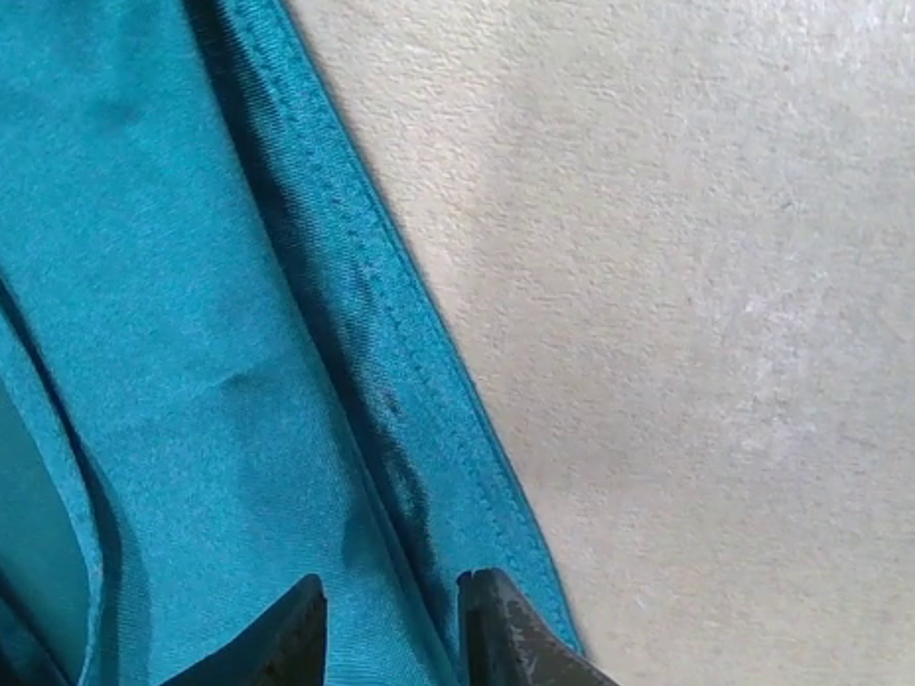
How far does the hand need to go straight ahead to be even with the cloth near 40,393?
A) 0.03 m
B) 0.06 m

A)

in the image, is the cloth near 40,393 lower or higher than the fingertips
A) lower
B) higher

B)

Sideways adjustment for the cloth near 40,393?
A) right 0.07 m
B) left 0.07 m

B)

